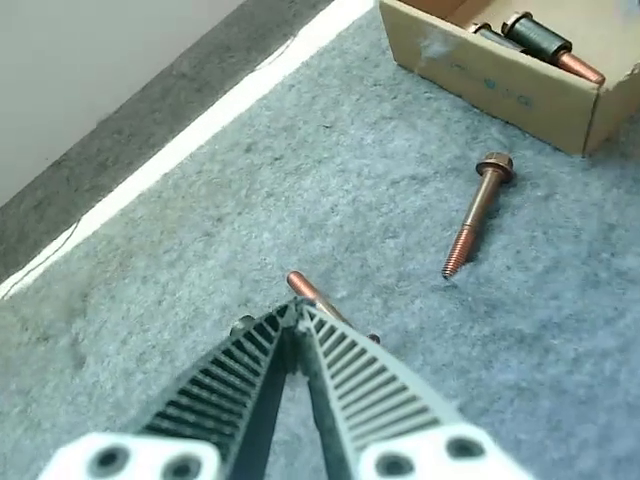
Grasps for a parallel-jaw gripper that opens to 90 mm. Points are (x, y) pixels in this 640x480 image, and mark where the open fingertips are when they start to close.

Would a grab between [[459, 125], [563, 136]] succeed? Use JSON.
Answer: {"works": false, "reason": "misses"}

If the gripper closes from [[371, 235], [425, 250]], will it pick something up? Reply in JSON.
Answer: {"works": false, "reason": "misses"}

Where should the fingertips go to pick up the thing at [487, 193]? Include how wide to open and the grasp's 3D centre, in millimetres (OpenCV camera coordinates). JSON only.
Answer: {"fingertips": [[445, 215], [508, 225]], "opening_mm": 33, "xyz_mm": [84, -11, 244]}

